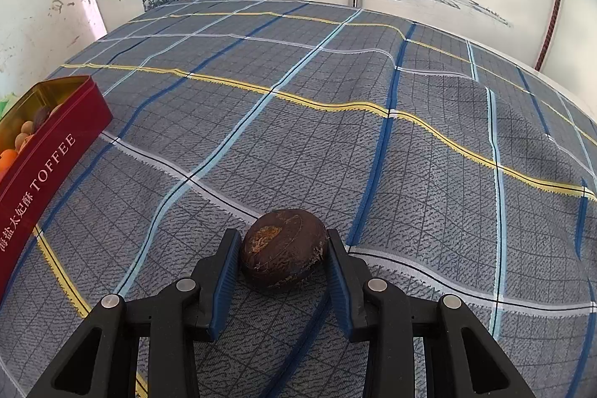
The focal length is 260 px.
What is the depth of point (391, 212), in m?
0.135
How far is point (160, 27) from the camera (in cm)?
41.4
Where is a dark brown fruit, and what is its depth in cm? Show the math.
Location: (284, 244)
Opposite edges: (241, 249), (325, 249)
Size in the image = 325 - 241 = 84 px
Real size ≈ 3.6 cm
Depth = focal length * real size / size in the image = 260 * 3.6 / 84 = 11.1 cm
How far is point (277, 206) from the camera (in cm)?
14.5
